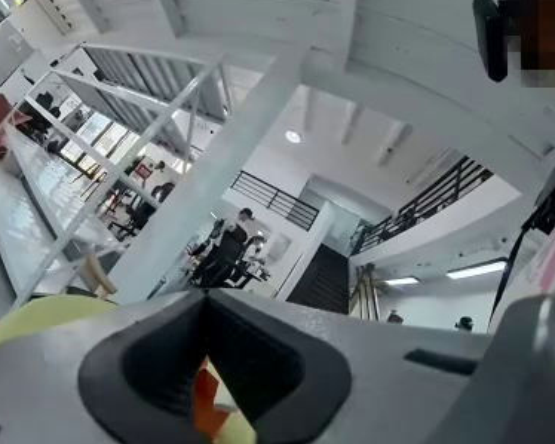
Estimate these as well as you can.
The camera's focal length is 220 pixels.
Depth to the point at column 281, row 138, please. Give it in feet. Answer: Around 27.2 feet.
The point at column 119, row 152 — depth? Give it in feet. Answer: 18.8 feet or so.
If I'm looking through this camera, how far away is the point at column 273, row 138? Give it in feet. Answer: Estimated at 27.3 feet.
How far is the point at column 2, row 152 away from the point at column 183, row 101? Give it in feet. Answer: About 9.7 feet apart.
